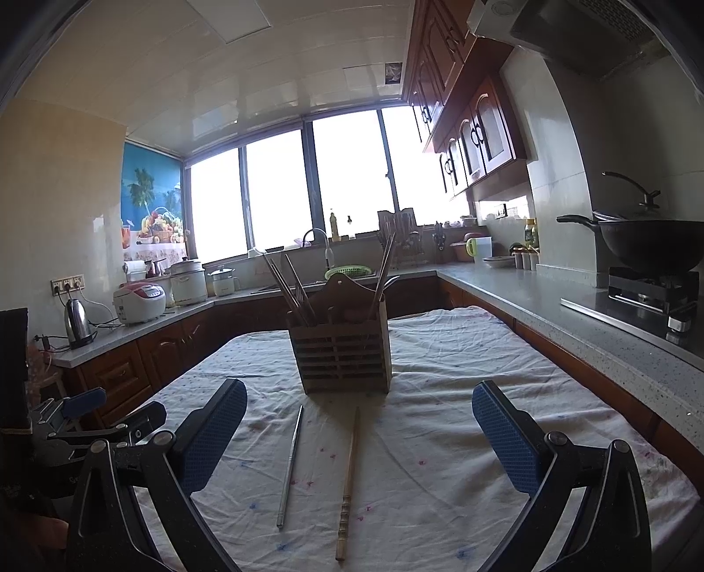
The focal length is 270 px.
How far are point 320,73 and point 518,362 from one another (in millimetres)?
2043

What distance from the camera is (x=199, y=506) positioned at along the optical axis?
18.1cm

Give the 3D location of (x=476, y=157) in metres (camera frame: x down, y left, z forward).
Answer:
(-0.757, -0.628, 1.184)

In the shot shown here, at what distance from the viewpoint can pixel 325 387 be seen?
41.8cm

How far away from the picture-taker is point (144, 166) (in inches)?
60.33

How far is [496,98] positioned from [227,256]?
7.841 feet

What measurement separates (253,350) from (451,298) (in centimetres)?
88.7

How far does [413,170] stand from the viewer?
2.056 m

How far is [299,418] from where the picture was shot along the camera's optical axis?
34.9cm

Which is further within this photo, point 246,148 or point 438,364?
point 246,148

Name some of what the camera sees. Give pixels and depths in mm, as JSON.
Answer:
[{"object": "wooden holder", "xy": [342, 357], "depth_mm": 399}, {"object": "wooden chopstick", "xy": [349, 479], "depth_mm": 225}, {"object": "metal chopstick", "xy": [290, 466], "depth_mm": 251}]

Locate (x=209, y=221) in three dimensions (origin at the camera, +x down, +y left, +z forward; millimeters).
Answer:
(-770, 1431, 2252)

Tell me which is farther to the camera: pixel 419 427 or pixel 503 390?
pixel 503 390

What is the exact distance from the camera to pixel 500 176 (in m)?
1.106

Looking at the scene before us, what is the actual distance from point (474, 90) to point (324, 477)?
145.8 cm

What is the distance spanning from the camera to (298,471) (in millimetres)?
246

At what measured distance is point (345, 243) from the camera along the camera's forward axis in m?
1.997

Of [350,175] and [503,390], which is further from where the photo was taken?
[350,175]
